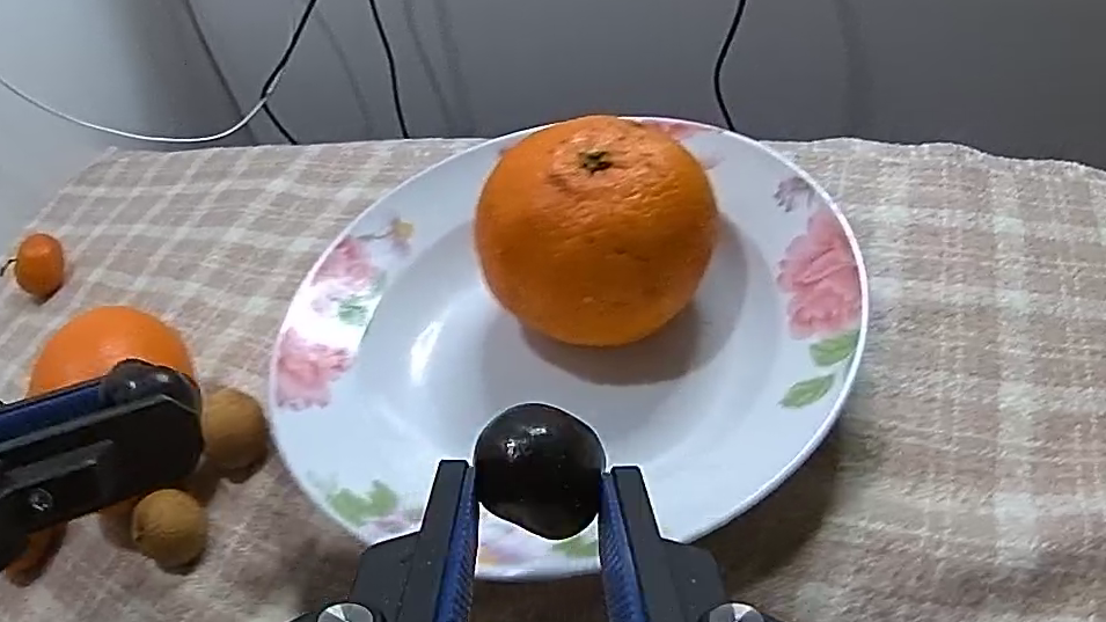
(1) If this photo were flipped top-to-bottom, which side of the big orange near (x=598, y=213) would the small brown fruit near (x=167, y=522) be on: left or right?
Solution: left
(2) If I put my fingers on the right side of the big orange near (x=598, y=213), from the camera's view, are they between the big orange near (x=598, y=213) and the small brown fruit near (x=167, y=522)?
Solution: no
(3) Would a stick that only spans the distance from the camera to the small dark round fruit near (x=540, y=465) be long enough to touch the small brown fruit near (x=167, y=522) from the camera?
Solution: no
